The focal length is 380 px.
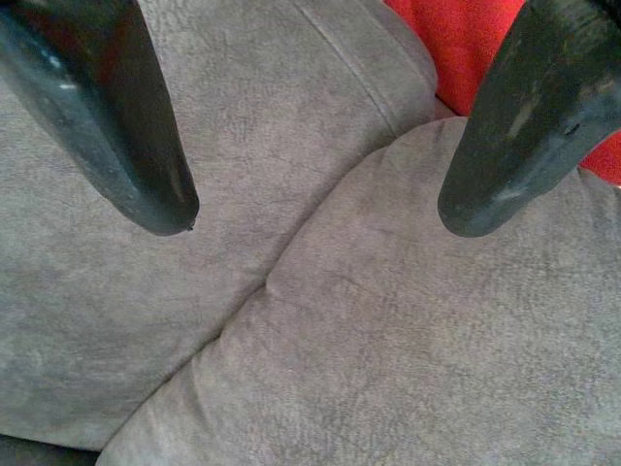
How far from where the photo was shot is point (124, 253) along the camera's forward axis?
0.781 feet

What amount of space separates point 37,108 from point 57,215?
196mm

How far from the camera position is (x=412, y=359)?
0.16 m

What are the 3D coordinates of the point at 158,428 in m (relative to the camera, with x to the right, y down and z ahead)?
(-0.124, 0.159, 0.307)

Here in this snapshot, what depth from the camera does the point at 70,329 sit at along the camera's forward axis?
0.918 feet

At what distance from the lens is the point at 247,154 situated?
0.21 metres

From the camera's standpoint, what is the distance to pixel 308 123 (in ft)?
0.70

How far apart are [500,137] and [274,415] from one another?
0.18 metres

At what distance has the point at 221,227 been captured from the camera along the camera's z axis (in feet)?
0.77

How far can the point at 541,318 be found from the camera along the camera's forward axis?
0.454 feet

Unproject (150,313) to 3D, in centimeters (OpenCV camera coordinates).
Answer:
(-11.5, 5.8, 27.2)

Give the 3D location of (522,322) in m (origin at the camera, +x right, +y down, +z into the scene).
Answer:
(0.077, 0.034, 0.140)

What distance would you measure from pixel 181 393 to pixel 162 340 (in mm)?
42

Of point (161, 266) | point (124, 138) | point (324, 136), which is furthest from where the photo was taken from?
point (161, 266)

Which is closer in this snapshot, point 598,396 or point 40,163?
point 598,396

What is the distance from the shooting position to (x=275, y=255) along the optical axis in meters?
0.25

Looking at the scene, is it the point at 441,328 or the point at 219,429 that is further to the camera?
the point at 219,429

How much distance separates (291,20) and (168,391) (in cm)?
28.2

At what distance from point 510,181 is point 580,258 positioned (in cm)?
9.3

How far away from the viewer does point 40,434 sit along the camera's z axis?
0.40 m

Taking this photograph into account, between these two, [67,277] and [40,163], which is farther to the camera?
[67,277]

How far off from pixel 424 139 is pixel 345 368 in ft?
0.37

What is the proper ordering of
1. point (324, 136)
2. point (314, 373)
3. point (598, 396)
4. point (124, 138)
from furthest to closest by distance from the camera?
point (324, 136) → point (314, 373) → point (598, 396) → point (124, 138)
